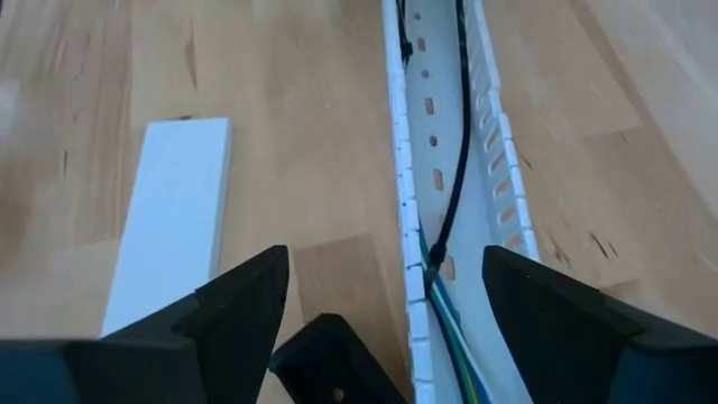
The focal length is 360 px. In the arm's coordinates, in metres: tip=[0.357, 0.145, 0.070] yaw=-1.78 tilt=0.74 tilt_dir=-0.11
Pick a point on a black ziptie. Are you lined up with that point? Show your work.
Black ziptie: pixel (466, 132)
Going straight down, the gripper lands at: (394, 296)
Error right in the picture ≈ 0.047 m
Error up in the picture ≈ 0.095 m
Picture right, in the arm's axes = (cos(yaw), sin(yaw)) = (cos(-1.78), sin(-1.78)) = (-0.208, -0.978)
Picture up, in the arm's axes = (-sin(yaw), cos(yaw)) = (0.978, -0.208)
Move = error right × picture right + error up × picture up = 0.047 × (-0.208, -0.978) + 0.095 × (0.978, -0.208) = (0.083, -0.066) m
Goal = tip + move = (0.357, 0.145) + (0.083, -0.066) = (0.440, 0.079) m
Length of the move = √(0.083² + (-0.066)²) = 0.106 m
Lined up (within 0.02 m)? 0.106 ≥ 0.02, so no
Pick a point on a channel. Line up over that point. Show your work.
Channel: pixel (450, 168)
Going straight down, the gripper lands at: (394, 296)
Error right in the picture ≈ 0.035 m
Error up in the picture ≈ 0.072 m
Picture right, in the arm's axes = (cos(yaw), sin(yaw)) = (cos(-1.78), sin(-1.78)) = (-0.208, -0.978)
Picture up, in the arm's axes = (-sin(yaw), cos(yaw)) = (0.978, -0.208)
Move = error right × picture right + error up × picture up = 0.035 × (-0.208, -0.978) + 0.072 × (0.978, -0.208) = (0.063, -0.049) m
Goal = tip + move = (0.357, 0.145) + (0.063, -0.049) = (0.420, 0.096) m
Length of the move = √(0.063² + (-0.049)²) = 0.080 m
Already lined up (within 0.02 m)? 0.080 ≥ 0.02, so no
